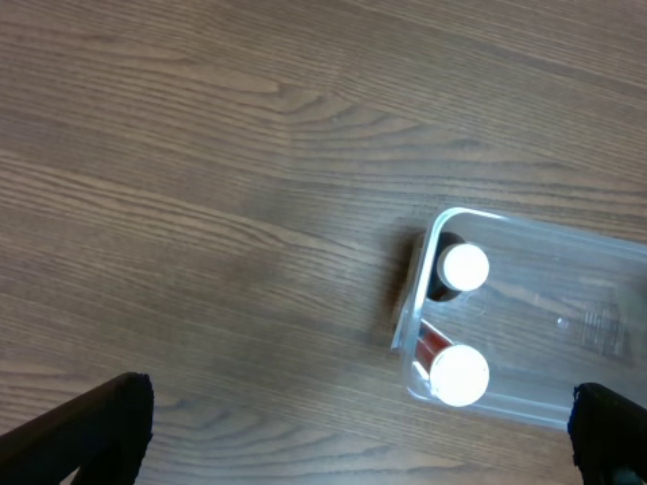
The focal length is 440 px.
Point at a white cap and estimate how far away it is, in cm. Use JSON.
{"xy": [458, 372], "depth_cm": 24.6}
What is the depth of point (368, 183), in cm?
38.9
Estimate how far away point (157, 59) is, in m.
0.378
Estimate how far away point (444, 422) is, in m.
0.385
